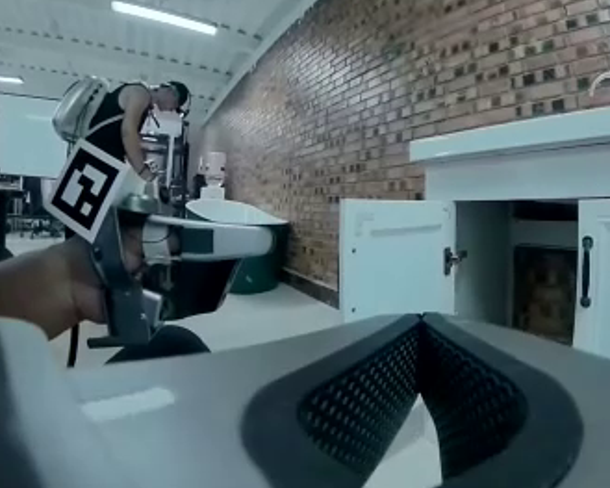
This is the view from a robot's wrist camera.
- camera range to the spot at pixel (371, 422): 90 millimetres
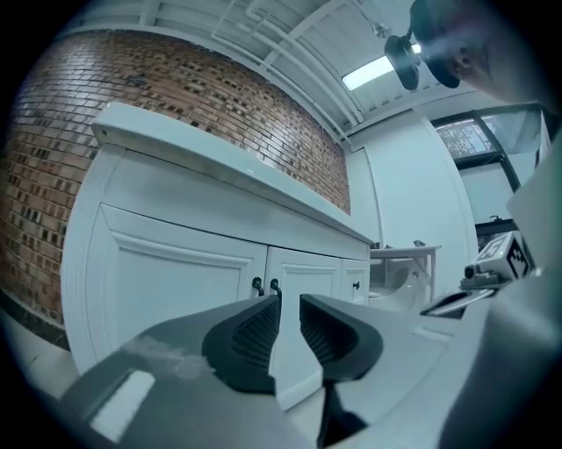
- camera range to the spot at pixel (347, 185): 1650 millimetres
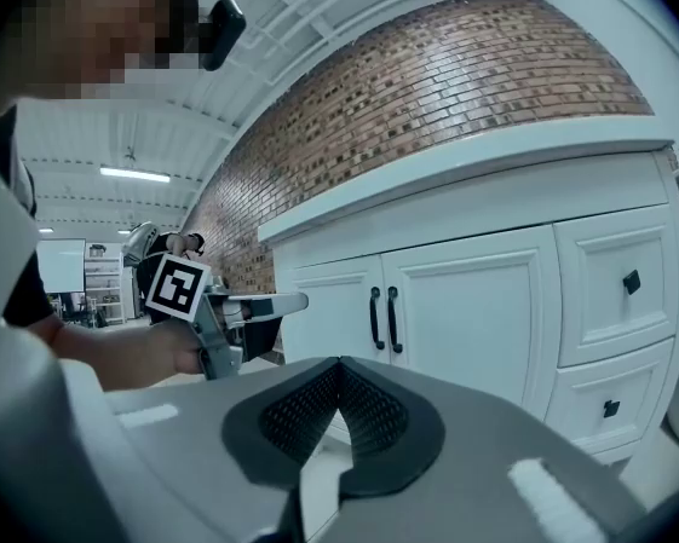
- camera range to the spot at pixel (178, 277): 166 millimetres
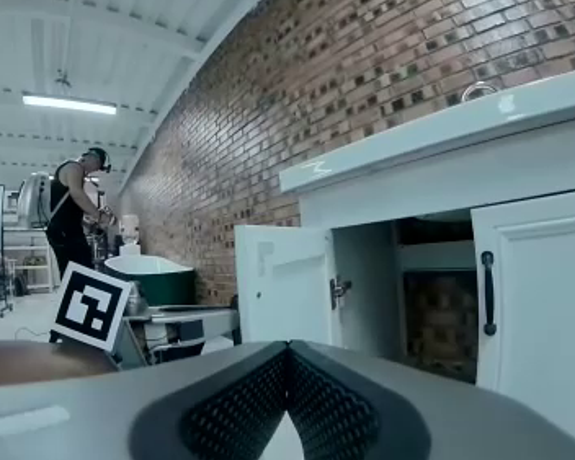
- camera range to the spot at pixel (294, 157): 1194 millimetres
